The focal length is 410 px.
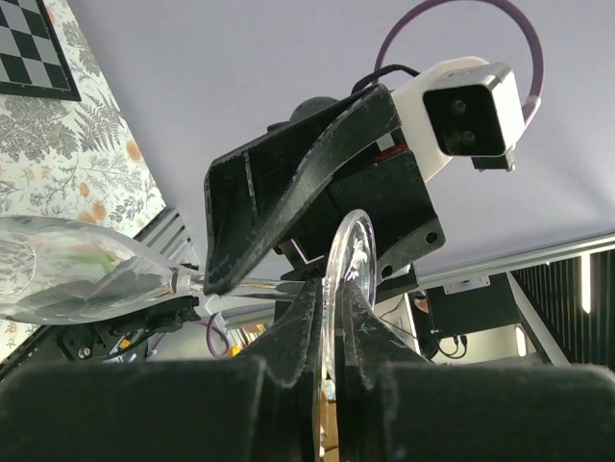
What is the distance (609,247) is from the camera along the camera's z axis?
0.835 m

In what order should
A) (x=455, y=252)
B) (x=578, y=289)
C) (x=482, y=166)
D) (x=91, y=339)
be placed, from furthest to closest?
1. (x=578, y=289)
2. (x=455, y=252)
3. (x=91, y=339)
4. (x=482, y=166)

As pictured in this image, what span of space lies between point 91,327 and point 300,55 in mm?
556

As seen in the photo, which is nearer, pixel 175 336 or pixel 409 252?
pixel 409 252

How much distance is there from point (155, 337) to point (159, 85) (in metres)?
0.462

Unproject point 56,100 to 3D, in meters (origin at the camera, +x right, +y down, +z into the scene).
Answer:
(-0.371, -0.193, 0.642)

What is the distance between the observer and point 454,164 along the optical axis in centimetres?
80.3

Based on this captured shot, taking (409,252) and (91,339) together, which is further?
(91,339)

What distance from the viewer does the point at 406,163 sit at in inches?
8.73

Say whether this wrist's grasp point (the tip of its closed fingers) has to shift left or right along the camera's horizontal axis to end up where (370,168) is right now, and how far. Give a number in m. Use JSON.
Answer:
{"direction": "right", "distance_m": 0.025}

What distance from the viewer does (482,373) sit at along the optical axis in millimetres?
32

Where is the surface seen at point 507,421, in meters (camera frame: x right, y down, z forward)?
(0.015, 0.014, 0.029)

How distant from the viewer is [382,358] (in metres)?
0.077

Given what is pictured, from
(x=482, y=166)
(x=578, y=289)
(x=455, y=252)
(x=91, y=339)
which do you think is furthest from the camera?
(x=578, y=289)

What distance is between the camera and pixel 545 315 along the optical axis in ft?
16.041

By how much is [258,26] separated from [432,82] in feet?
1.959

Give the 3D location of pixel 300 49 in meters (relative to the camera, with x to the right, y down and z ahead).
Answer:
(-0.011, -0.326, 0.748)

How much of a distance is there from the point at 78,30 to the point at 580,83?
2.915ft

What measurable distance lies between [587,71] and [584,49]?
3.9 centimetres

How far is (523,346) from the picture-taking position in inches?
206.00

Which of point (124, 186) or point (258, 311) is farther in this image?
point (258, 311)

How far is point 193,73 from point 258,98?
127 millimetres

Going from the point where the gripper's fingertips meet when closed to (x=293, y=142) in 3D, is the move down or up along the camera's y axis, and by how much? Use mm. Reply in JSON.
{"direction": "up", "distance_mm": 64}

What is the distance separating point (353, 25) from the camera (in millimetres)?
721

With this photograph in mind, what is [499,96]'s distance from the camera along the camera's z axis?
199mm

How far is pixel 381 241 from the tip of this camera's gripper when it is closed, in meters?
0.088

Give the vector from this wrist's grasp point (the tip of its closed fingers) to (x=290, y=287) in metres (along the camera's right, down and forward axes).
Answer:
(-0.019, 0.011, 0.080)
